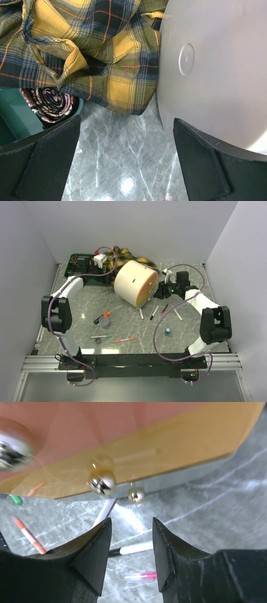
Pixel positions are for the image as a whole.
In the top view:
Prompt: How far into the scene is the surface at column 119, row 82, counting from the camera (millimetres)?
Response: About 267 millimeters.

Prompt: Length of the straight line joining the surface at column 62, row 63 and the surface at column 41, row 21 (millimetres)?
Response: About 50 millimeters.

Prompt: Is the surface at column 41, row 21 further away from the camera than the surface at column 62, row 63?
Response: No.

